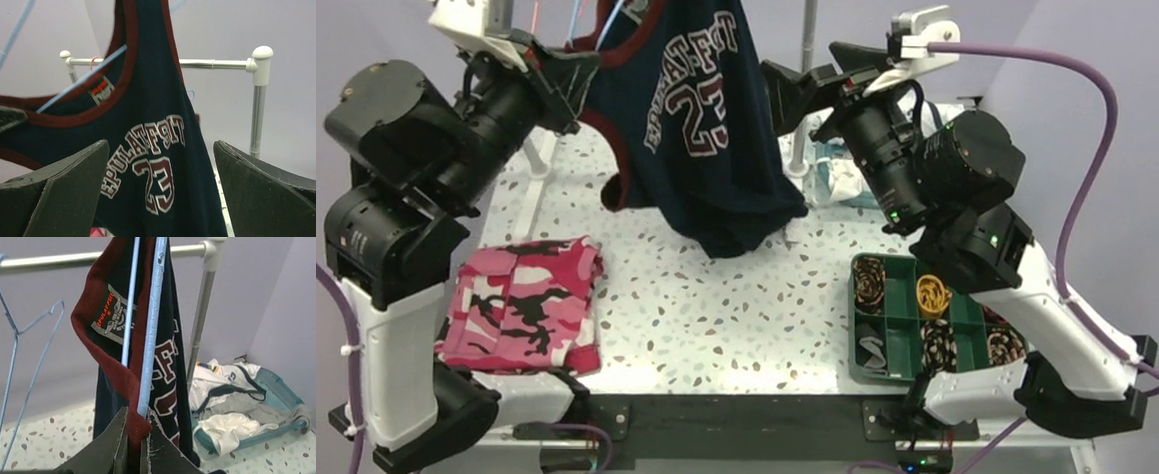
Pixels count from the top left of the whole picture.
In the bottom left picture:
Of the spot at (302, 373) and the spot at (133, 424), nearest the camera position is the spot at (133, 424).
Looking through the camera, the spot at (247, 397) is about 0.913 metres away.
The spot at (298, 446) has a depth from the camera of 0.852 metres.
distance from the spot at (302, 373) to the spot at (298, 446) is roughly 0.244 metres
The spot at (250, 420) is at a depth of 0.829 metres.
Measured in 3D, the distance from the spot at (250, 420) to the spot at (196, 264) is 0.463 metres.
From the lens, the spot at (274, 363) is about 1.066 metres away.
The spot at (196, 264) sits 0.785 metres from the camera.
